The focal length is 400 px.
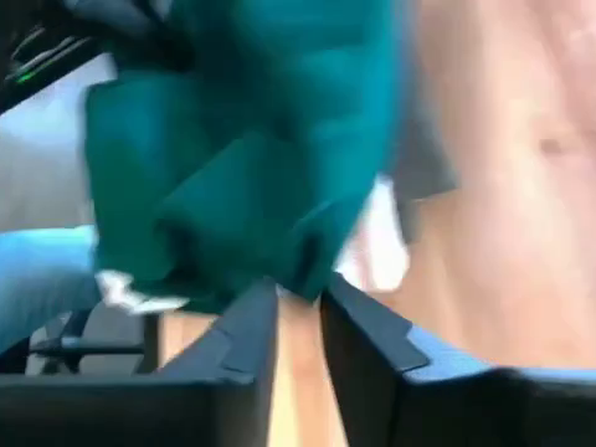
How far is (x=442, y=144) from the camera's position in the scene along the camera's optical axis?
0.22 meters

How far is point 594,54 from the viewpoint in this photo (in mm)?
200

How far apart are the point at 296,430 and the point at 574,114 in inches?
8.16

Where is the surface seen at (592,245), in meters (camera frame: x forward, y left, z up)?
(0.182, -0.125, -0.009)

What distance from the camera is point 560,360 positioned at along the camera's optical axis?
0.581 ft

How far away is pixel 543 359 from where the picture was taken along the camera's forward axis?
7.07 inches

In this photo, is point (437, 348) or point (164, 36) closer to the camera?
point (437, 348)

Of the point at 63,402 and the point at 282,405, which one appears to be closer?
the point at 63,402

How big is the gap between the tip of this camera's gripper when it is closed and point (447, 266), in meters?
0.12

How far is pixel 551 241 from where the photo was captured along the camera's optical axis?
189mm

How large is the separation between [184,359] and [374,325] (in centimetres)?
3.5

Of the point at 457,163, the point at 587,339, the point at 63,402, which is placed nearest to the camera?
the point at 63,402

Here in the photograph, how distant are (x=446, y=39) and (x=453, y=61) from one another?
16 mm

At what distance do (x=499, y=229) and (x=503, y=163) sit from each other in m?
0.03

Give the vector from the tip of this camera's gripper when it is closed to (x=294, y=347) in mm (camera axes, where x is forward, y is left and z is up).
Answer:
(117, 3, -51)

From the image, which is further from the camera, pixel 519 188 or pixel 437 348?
pixel 519 188

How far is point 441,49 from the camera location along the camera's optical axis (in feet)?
0.76

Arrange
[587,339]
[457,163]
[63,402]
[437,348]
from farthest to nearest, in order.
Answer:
[457,163] > [587,339] > [437,348] > [63,402]

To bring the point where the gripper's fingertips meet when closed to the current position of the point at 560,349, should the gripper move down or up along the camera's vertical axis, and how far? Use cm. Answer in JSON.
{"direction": "down", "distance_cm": 3.4}

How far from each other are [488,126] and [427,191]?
0.04 m

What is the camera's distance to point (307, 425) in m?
0.21

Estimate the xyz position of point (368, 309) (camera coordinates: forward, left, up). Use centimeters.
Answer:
(8.2, -1.4, -1.7)

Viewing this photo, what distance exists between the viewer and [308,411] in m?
0.21

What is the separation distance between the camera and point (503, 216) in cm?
19.9

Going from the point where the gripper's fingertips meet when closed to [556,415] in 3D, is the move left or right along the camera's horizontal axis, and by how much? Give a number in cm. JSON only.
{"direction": "right", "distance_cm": 2.2}

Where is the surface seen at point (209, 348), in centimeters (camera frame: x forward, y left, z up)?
(6.3, 1.4, -2.0)

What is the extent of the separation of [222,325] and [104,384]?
41 mm
